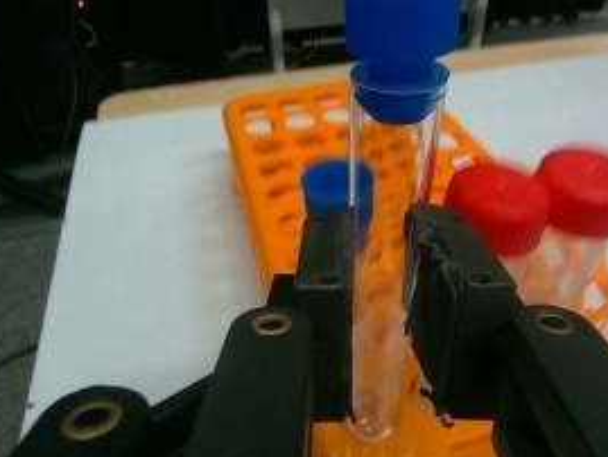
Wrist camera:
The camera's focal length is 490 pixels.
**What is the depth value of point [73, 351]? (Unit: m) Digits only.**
0.227

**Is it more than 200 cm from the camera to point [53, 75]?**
No.

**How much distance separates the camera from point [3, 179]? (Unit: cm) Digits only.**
128.9

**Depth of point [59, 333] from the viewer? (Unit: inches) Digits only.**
9.3

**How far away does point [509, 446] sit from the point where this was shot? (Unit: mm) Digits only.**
72

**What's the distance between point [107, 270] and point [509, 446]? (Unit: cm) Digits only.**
23.8

